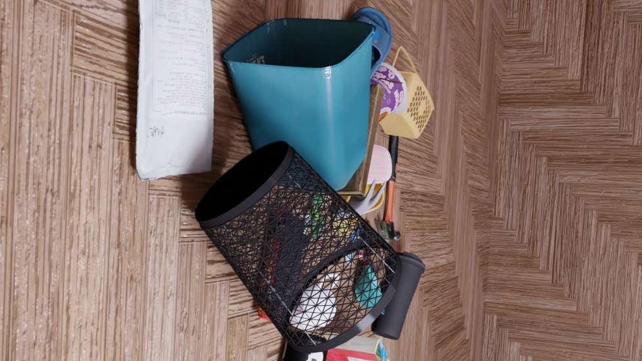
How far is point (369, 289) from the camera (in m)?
1.38
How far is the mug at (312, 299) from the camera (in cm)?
108.8
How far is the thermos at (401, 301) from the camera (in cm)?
156.3
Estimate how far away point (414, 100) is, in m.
1.37
